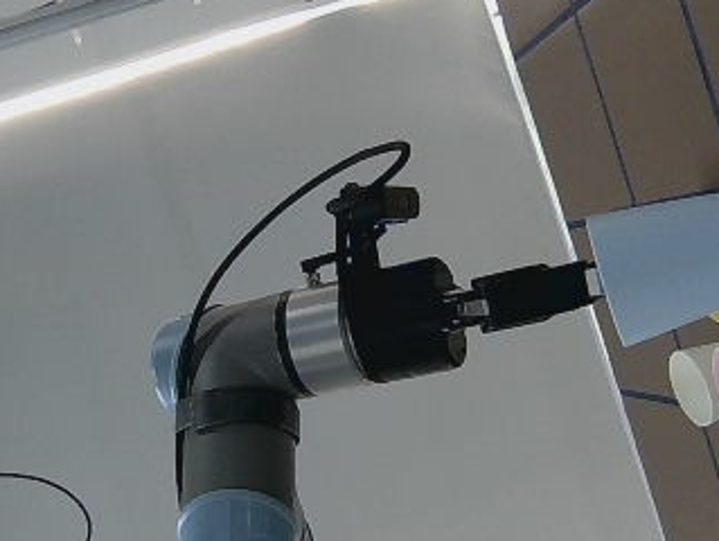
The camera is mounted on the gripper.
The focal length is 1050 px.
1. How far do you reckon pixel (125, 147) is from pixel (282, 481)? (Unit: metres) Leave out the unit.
1.880
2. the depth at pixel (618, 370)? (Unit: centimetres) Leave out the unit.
143.1
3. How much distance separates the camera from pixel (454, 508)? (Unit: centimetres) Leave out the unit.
252.2
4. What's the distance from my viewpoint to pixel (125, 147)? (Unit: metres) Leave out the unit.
2.436
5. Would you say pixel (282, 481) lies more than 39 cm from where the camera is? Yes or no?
Yes.
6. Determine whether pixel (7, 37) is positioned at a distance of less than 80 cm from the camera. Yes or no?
No.
